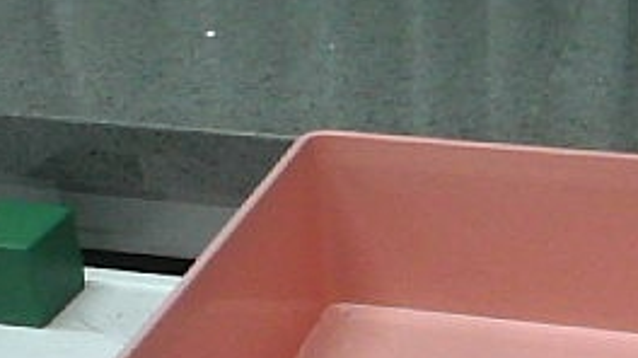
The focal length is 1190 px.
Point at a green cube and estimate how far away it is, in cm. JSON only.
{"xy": [13, 257], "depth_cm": 62.2}
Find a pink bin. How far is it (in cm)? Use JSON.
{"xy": [399, 286], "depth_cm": 63.8}
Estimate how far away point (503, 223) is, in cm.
60.8
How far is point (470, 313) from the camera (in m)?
0.637
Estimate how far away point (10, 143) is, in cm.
67.1
